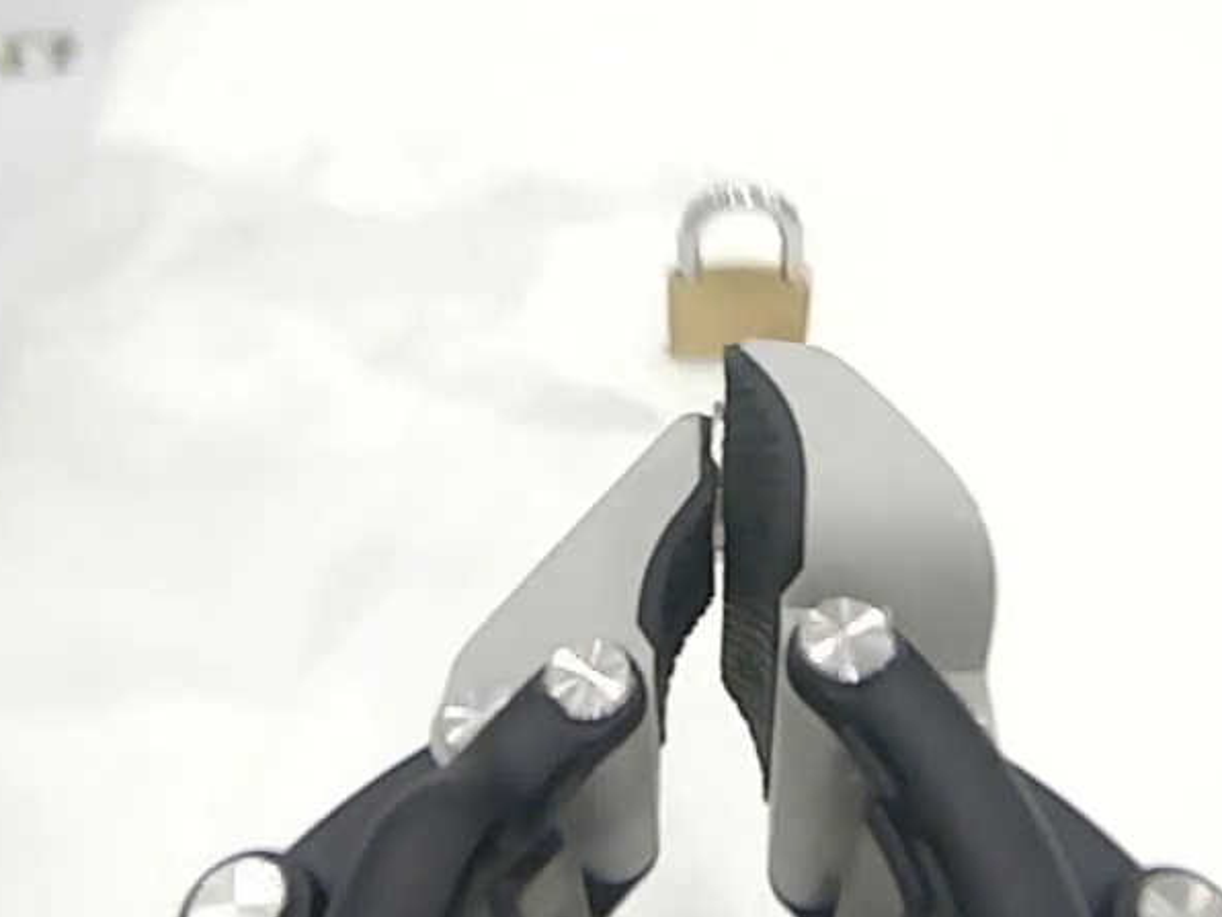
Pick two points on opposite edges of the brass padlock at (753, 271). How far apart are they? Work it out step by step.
True size ~ 4.0 cm
Edges: (673, 271), (808, 271)
Size in pixels = 808 - 673 = 135 px
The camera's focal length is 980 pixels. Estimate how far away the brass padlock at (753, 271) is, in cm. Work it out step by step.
Depth = focal length * true size / size in pixels = 980 * 4.0 / 135 = 29.0 cm
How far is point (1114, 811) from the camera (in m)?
0.220
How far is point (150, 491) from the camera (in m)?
0.285
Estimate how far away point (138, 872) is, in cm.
21.1
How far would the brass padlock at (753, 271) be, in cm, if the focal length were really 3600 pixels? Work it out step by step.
Depth = focal length * true size / size in pixels = 3600 * 4.0 / 135 = 106.7 cm
